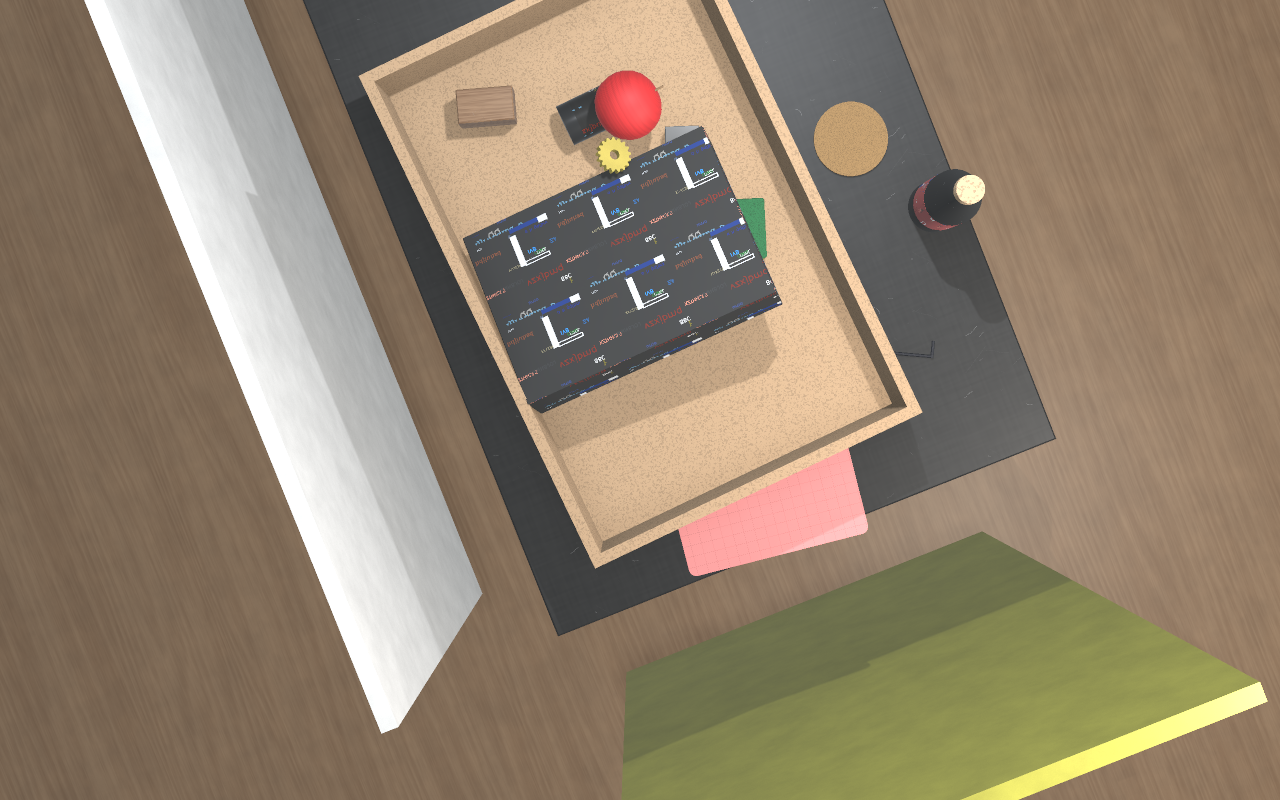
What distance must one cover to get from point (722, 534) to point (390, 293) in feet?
3.621

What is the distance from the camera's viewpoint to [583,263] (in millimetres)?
1975

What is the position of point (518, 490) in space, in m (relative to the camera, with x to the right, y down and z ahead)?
(-0.142, 0.106, 2.081)

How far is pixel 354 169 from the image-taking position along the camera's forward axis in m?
2.991

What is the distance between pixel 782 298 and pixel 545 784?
49.93 inches

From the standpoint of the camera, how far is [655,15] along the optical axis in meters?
2.062

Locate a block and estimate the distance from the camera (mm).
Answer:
[486,106], 2018 mm

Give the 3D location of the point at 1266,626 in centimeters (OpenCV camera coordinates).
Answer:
(106.3, 38.4, 301.6)

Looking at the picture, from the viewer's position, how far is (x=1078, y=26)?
117.50 inches

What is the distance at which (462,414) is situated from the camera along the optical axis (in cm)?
300.4

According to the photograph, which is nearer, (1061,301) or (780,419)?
(780,419)

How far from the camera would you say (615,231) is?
1.974 metres

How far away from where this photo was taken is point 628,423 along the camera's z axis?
207.6cm

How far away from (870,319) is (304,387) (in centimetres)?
71.0

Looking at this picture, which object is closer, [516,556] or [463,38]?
[463,38]

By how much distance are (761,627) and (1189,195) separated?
3.356 ft

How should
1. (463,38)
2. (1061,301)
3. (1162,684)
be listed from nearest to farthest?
(1162,684) → (463,38) → (1061,301)

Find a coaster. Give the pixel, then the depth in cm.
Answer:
[850,138], 206.5 cm

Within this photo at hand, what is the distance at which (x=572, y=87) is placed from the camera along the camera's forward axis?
2064 mm
